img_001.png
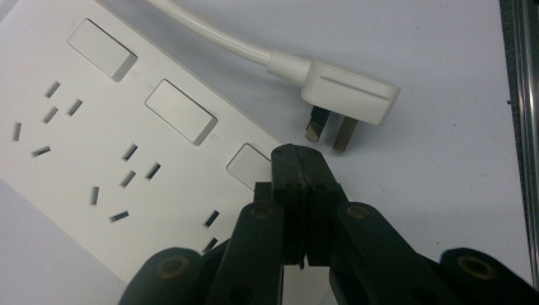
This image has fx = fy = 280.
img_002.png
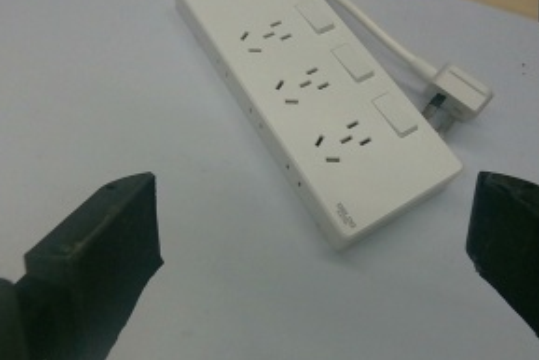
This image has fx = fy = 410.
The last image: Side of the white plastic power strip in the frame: right.
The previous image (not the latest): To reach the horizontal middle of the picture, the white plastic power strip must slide right.
